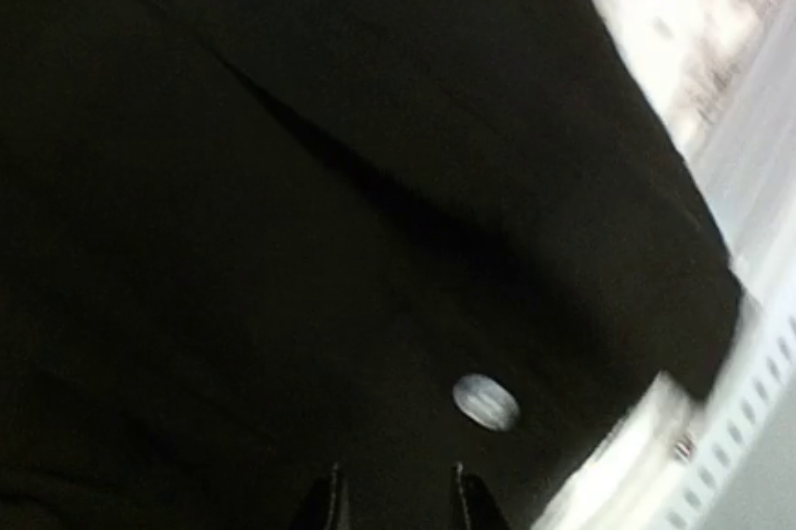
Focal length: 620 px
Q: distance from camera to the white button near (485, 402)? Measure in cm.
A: approx. 15.2 cm
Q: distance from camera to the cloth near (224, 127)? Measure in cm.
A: approx. 12.3 cm
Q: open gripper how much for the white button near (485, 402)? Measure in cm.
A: approx. 1.1 cm
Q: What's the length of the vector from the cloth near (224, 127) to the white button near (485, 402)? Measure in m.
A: approx. 0.094 m
